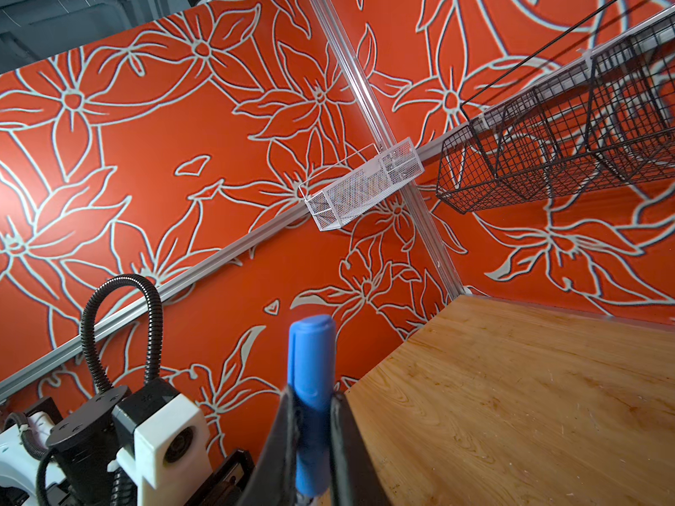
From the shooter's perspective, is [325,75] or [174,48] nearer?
[174,48]

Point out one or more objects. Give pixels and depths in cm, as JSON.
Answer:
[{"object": "blue cap", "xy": [311, 350], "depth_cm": 8.3}]

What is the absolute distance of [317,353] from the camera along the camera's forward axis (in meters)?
0.084

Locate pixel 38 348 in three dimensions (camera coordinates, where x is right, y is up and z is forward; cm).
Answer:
(-60.2, -18.1, 52.5)

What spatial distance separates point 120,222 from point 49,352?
0.918 ft

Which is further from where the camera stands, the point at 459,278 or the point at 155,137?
the point at 459,278

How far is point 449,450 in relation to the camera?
0.467 meters

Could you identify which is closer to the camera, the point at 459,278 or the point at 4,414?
the point at 4,414

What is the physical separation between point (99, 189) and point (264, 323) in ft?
1.498

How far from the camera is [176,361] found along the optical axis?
618 mm

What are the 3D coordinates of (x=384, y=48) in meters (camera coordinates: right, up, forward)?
(0.110, 0.457, 0.673)

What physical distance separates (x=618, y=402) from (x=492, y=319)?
27.8cm

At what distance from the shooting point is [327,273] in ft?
2.482

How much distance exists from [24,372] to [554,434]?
35.46 inches

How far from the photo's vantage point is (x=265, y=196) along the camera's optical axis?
2.288ft

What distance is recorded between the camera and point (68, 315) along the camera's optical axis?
544 mm

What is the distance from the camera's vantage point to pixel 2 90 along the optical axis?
0.503m

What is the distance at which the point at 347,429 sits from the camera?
2.99 inches
